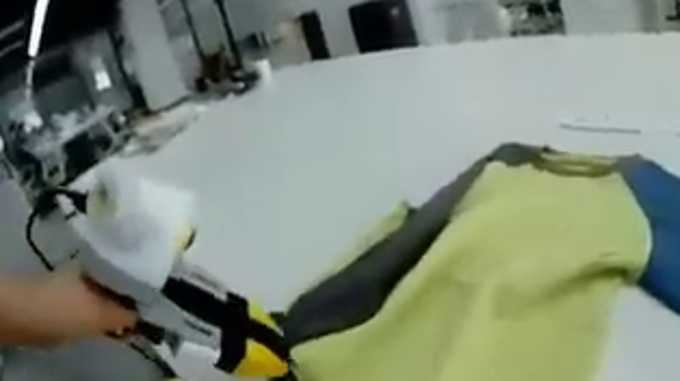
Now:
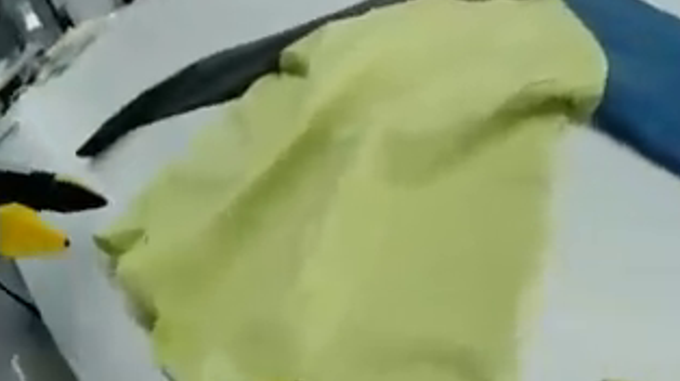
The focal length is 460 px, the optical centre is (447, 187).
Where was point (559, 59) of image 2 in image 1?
[619, 236]
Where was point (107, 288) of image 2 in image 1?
hidden
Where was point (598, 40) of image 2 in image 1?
[648, 218]
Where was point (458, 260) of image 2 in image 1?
[546, 372]
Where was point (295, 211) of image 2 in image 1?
[427, 330]
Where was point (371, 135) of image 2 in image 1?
[490, 285]
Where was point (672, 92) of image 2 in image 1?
out of view
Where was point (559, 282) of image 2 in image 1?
out of view
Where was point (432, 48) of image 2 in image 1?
[525, 216]
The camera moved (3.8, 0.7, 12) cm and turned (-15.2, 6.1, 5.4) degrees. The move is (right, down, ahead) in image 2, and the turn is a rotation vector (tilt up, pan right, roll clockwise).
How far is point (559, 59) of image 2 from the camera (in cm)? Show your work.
Same point in image 1: (619, 236)
Lens distortion: too large to triangulate
Estimated depth ≈ 28.7 cm
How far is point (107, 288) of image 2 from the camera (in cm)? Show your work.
Same point in image 1: hidden, so can't triangulate
Estimated depth ≈ 25.3 cm
